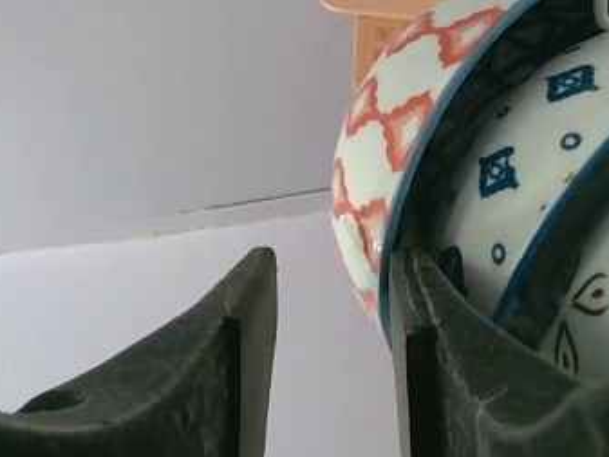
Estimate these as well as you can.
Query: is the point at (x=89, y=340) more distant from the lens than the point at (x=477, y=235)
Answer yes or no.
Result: yes
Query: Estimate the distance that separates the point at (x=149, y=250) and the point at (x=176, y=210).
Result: I'd say 5.8 centimetres.
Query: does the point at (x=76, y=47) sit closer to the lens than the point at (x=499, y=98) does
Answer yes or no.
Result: no
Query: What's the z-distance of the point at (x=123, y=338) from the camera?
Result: The point at (x=123, y=338) sits about 72.4 centimetres away.
